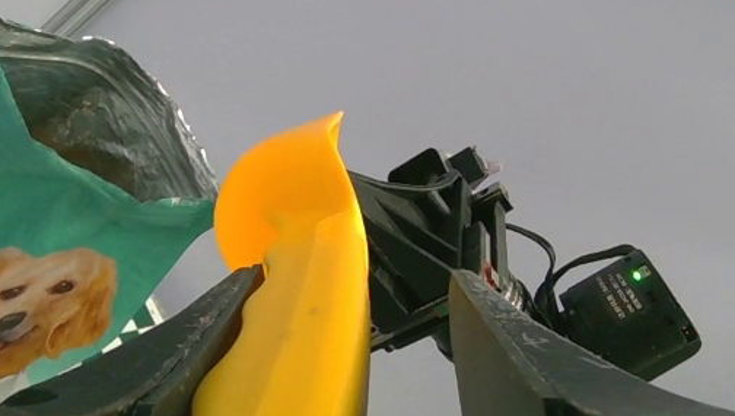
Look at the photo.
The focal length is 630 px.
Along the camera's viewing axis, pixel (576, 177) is 768 millimeters out.
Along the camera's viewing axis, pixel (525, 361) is 89 millimeters out.
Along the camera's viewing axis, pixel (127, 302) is 408 millimeters out.
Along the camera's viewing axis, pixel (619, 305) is 333 millimeters out.
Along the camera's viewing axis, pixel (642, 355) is 333 millimeters out.
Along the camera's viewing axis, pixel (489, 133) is 789 millimeters out.
